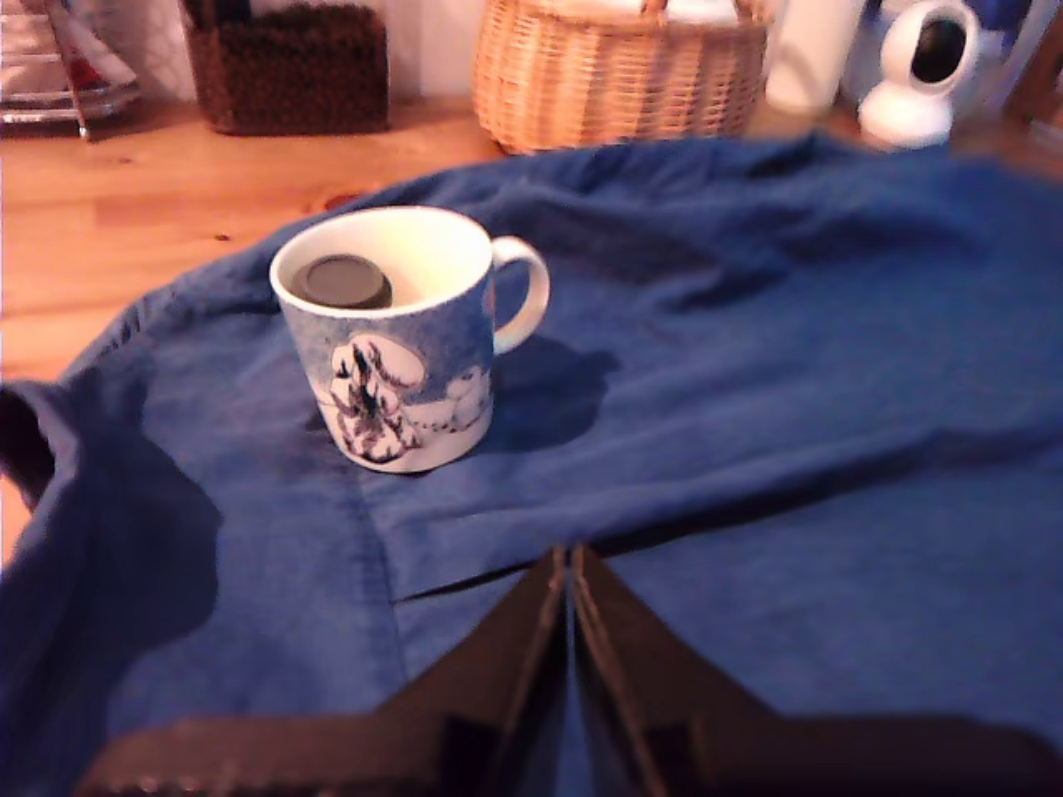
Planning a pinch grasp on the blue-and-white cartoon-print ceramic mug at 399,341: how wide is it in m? Around 0.111 m across.
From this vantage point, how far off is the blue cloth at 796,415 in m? It's 0.360 m away.
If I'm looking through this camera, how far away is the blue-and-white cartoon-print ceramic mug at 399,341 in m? That's 0.262 m.
